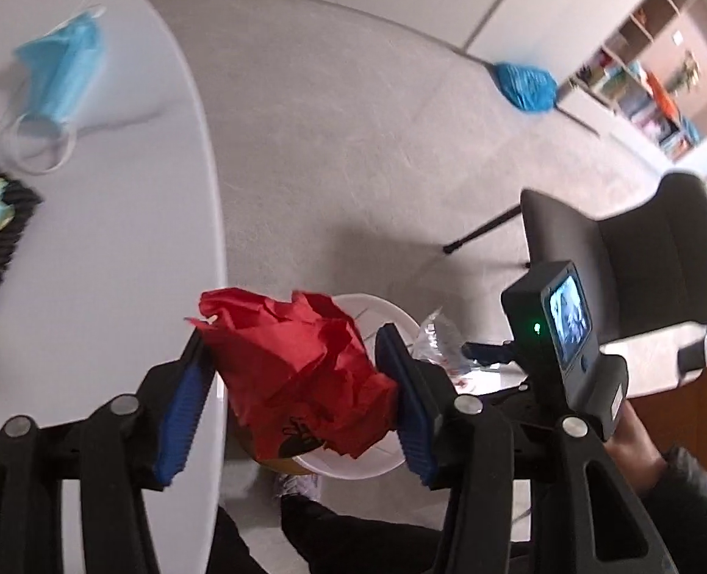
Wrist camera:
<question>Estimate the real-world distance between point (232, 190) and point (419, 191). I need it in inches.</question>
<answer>That's roughly 27.2 inches.</answer>
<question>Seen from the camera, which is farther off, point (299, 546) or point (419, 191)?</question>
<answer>Point (419, 191) is farther.</answer>
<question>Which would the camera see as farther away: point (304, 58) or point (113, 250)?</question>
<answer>Point (304, 58) lies farther out.</answer>
